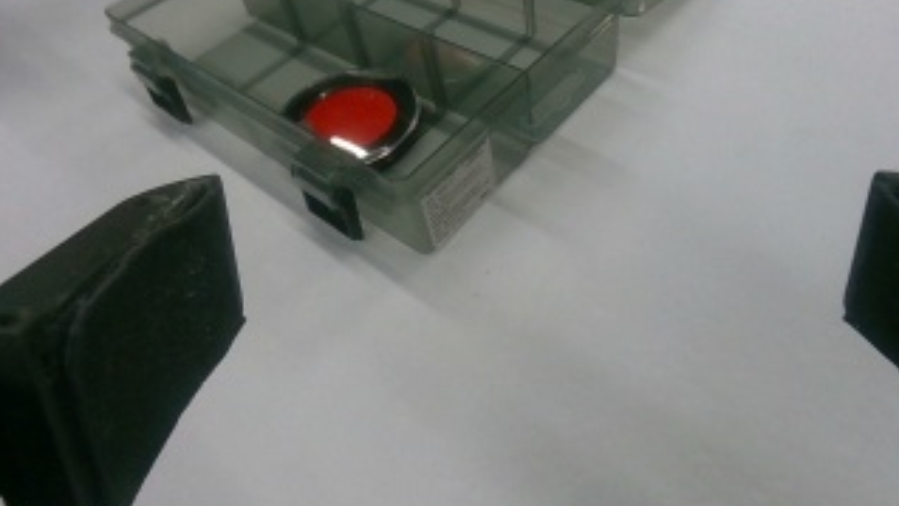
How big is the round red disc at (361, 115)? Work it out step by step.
Actual span ≈ 3.9 cm
Edges: (306, 115), (397, 115)
Span in the image = 397 − 306 = 91 px
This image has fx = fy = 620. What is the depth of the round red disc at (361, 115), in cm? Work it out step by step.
Distance from the camera = focal length × actual span / span in the image = 620 × 3.9 / 91 = 26.6 cm
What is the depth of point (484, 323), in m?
0.197
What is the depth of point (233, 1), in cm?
32.0
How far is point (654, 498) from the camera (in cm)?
15.6
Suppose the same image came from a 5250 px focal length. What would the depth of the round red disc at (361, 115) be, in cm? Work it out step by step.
Distance from the camera = focal length × actual span / span in the image = 5250 × 3.9 / 91 = 225.0 cm
